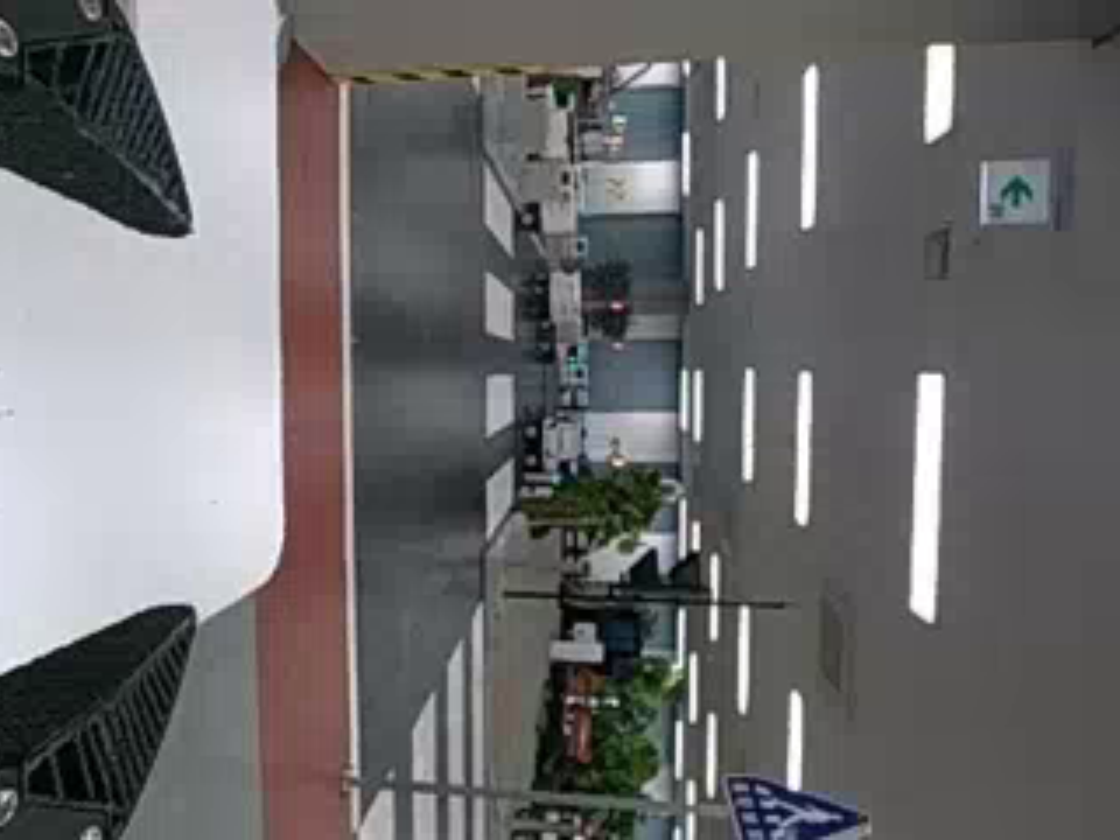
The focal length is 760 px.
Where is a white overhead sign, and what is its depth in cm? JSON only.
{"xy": [1013, 180], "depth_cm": 272.3}
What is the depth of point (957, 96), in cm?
355.4
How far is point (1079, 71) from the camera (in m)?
2.653
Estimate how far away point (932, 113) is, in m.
3.780
